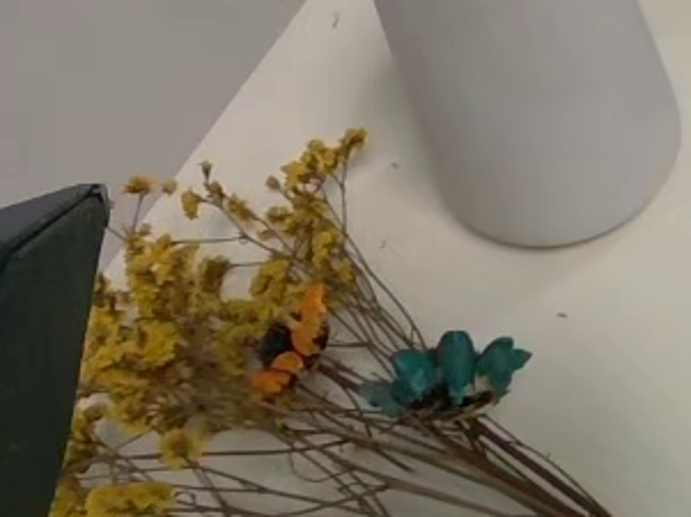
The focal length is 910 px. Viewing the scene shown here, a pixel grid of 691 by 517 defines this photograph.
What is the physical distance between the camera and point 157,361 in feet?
0.767

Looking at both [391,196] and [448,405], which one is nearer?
[448,405]

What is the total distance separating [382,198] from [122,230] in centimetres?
11.5

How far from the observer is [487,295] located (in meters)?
0.293

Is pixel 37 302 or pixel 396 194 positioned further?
pixel 396 194

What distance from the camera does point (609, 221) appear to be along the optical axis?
11.22 inches

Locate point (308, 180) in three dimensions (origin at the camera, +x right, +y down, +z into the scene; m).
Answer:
(-0.014, -0.029, 0.328)

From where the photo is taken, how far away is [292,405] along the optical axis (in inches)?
11.18

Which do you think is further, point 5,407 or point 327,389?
point 327,389

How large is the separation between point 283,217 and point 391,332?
6.6cm

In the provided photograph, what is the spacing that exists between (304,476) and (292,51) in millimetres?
194

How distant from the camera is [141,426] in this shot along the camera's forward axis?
0.262 metres

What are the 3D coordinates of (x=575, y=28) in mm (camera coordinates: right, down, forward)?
(59, -59, 229)

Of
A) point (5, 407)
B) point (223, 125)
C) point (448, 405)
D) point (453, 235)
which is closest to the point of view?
point (5, 407)

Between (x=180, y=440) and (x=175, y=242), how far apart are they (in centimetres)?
10.2

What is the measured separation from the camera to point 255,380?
10.55 inches

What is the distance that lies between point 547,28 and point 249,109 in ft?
0.612

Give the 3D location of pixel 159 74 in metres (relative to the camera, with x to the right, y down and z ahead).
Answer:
(-0.089, -0.088, 0.423)

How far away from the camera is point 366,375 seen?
29.3cm

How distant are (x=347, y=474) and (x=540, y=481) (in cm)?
5.7

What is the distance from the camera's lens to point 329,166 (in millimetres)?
338

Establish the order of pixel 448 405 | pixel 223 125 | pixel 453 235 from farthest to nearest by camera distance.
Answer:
1. pixel 223 125
2. pixel 453 235
3. pixel 448 405

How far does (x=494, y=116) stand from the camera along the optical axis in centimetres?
24.8
